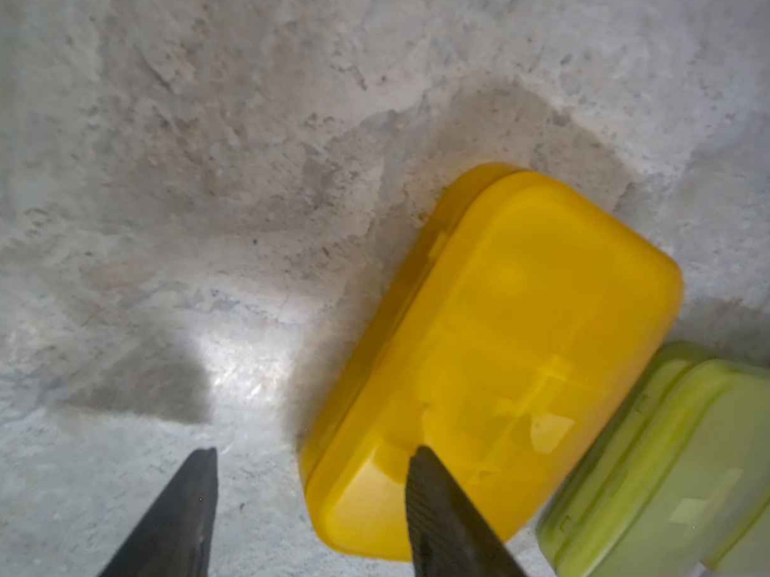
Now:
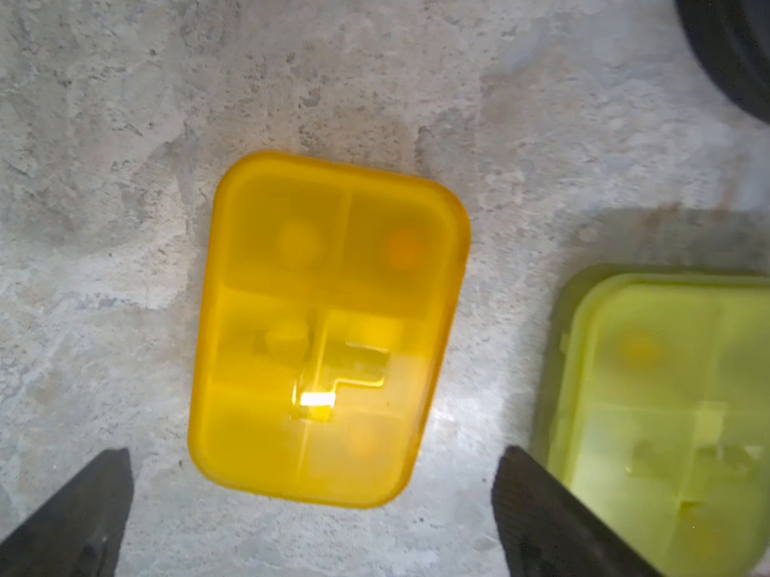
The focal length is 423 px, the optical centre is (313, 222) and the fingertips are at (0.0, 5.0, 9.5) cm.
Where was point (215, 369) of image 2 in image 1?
[388, 419]
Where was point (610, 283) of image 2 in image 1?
[711, 366]
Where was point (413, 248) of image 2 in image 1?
[622, 319]
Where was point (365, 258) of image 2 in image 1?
[581, 323]
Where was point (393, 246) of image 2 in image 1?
[606, 313]
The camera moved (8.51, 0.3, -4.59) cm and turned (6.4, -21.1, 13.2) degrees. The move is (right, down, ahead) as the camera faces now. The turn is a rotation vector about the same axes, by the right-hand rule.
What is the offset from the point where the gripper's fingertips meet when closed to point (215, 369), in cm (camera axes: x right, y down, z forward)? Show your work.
Same point in image 1: (388, 419)
Lens distortion: small
With the camera's turn undone = (388, 419) rotated by (-6.4, 21.1, -13.2) degrees = (644, 474)
Parallax in x = 644 - 215 = 429 px
Pixels from centre = 644 - 313 = 331 px
Depth = (focal length · move right - pixels from centre · move ahead) / parallax = (423 · 8.51 - 331 · (-4.59)) / 429 = (3599.73 - (-1519.29)) / 429 = 5119.02 / 429 = 11.9 cm
Right of the camera ≈ -2.7 cm
Down from the camera ≈ 3.9 cm
Offset = (right, down, depth) - fingertips = (-2.7, 3.9, 11.9) - (0.0, 5.0, 9.5) = (-2.7, -1.1, 2.4) cm
Is that point where the fingertips would close? no
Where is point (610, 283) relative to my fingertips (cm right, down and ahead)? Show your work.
Same point in image 1: (711, 366)
Lens distortion: small
With the camera's turn undone = (711, 366) rotated by (-6.4, 21.1, -13.2) degrees = (1300, 350)
Parallax in x = 1300 - 610 = 690 px
Pixels from centre = 1300 - 313 = 987 px
Depth = (focal length · move right - pixels from centre · move ahead) / parallax = (423 · 8.51 - 987 · (-4.59)) / 690 = (3599.73 - (-4530.33)) / 690 = 8130.06 / 690 = 11.8 cm
Right of the camera = (x - centre x) · depth / focal length = (610 - 313) · 11.8 / 423 = 8.3 cm
Down from the camera = (y - centre y) · depth / focal length = (283 - 222) · 11.8 / 423 = 1.7 cm
Offset = (right, down, depth) - fingertips = (8.3, 1.7, 11.8) - (0.0, 5.0, 9.5) = (8.3, -3.3, 2.3) cm
Is that point where the fingertips would close? no
